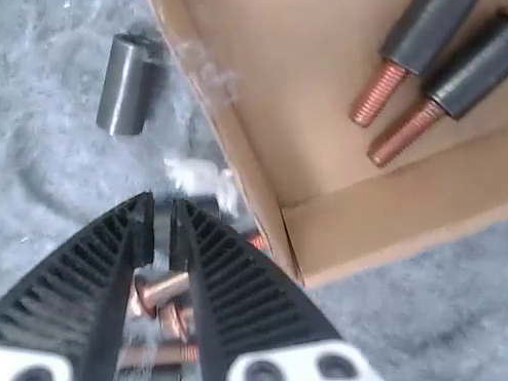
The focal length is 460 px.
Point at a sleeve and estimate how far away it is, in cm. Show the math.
Location: (129, 84)
Edge pixels: (118, 134), (140, 35)
Size in pixels = sqrt((140 - 118)**2 + (134 - 35)**2) = 101 px
Real size ~ 3.7 cm
Depth = focal length * real size / size in pixels = 460 * 3.7 / 101 = 16.9 cm
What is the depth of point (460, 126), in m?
0.180
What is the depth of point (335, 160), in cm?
18.4
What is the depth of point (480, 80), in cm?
16.0
